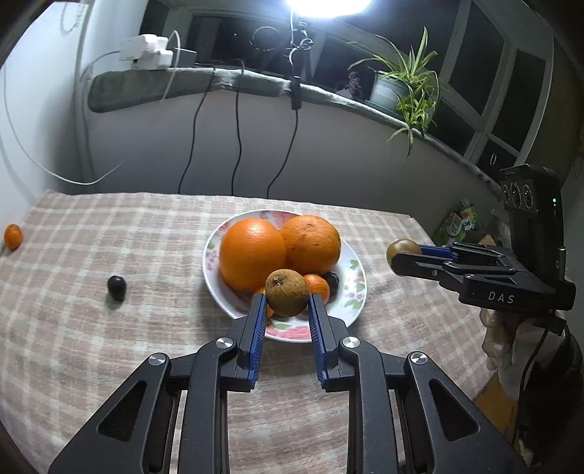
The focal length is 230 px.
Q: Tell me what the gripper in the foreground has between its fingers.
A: a small round brown fruit
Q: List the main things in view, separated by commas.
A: robot grippers, plates, orange fruit, small dark object, checked cloth, potted plant, cables
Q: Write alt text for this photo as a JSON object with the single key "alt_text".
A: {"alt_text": "Two black robot grippers over a table with a checked cloth and plates of orange fruit, with a potted plant behind."}
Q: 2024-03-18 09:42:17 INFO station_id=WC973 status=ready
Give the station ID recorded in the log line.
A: WC973
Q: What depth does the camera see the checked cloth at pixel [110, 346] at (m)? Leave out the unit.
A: 0.139
